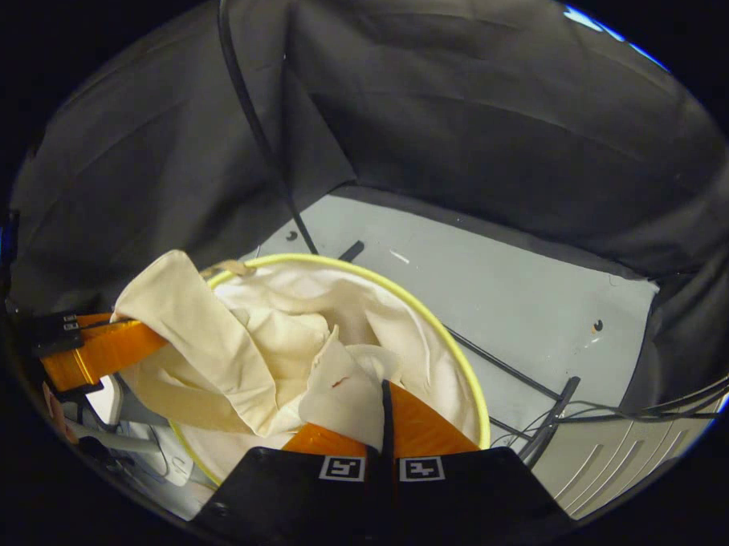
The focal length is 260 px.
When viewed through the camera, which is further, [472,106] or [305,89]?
[305,89]

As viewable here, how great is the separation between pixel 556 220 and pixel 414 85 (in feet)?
2.297

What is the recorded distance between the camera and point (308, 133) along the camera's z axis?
823mm

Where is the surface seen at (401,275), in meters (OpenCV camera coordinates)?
(0.115, 0.008, 0.790)

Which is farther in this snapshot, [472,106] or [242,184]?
[242,184]

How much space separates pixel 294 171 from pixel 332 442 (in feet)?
3.225

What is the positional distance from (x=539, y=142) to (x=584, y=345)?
27.84 inches

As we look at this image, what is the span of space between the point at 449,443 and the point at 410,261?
756mm

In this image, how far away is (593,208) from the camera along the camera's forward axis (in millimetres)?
567

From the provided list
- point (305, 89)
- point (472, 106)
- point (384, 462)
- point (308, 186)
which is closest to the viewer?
point (384, 462)

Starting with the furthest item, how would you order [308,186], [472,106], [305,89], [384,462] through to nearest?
[308,186] > [305,89] > [472,106] > [384,462]

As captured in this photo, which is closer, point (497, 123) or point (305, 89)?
point (497, 123)

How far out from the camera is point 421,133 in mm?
705

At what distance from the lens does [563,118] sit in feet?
1.321

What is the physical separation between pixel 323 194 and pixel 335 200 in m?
0.059

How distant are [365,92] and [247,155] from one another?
44.7 centimetres

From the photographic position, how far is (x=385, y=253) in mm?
847

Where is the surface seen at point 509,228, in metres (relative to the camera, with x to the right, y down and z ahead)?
(0.546, -0.197, 0.851)

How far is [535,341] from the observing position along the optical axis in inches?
23.47

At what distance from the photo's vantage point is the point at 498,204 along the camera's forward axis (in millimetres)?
798

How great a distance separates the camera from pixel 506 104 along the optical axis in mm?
477

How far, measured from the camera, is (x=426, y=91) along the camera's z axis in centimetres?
55.7

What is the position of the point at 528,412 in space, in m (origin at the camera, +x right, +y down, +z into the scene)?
(0.428, 0.420, 0.480)
